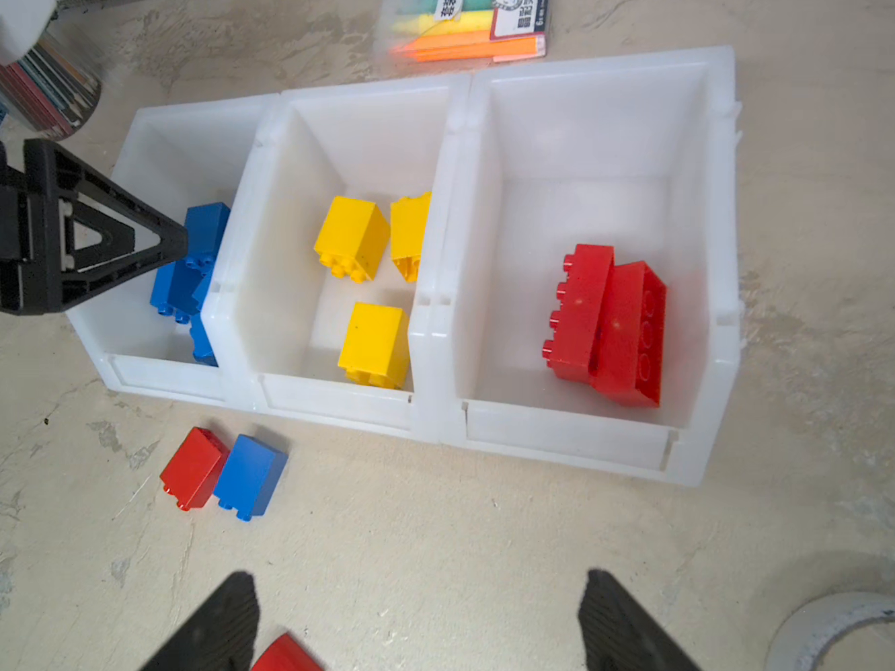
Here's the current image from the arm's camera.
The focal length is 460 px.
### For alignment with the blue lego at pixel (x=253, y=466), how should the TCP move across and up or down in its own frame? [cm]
Left 10.1 centimeters / down 10.5 centimeters.

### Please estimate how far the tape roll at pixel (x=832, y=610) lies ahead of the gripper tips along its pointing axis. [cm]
5.8 centimeters.

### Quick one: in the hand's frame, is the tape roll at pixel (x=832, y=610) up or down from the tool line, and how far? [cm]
Down 8.9 centimeters.

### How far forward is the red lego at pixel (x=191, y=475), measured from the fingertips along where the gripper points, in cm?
16.9 centimeters.

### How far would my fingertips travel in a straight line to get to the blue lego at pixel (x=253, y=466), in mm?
218 millimeters.

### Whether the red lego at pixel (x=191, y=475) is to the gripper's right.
No.

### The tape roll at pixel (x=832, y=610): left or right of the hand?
Right.

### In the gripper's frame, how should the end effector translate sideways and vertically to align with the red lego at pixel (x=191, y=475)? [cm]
Left 14.5 centimeters / down 11.8 centimeters.

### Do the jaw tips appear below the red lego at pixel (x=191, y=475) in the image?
Yes.

